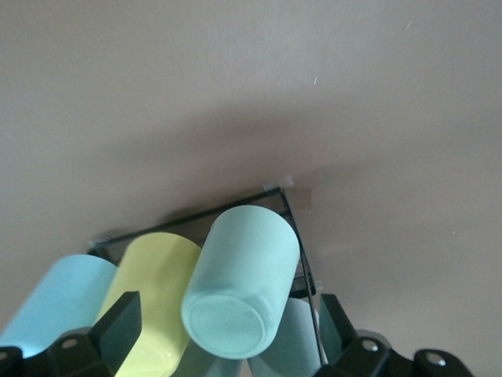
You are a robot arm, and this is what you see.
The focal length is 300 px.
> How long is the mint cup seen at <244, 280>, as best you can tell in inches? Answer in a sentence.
It's 4.0 inches long.
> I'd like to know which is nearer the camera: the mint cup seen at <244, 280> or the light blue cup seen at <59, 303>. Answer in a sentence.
Pretty sure it's the mint cup.
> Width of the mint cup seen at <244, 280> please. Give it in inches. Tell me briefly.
About 2.4 inches across.
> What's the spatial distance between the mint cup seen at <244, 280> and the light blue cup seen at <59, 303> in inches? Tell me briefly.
5.6 inches
